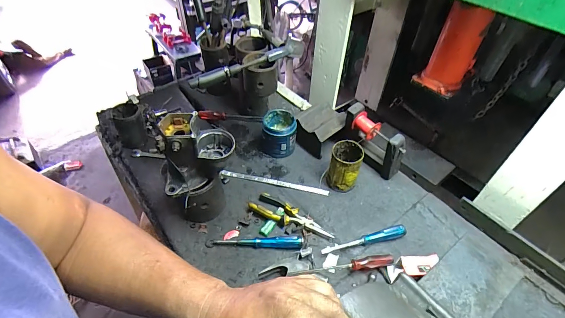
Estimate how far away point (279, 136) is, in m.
0.826
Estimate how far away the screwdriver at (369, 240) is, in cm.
70.2
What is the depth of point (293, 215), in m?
0.727
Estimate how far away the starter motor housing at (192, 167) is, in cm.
67.4
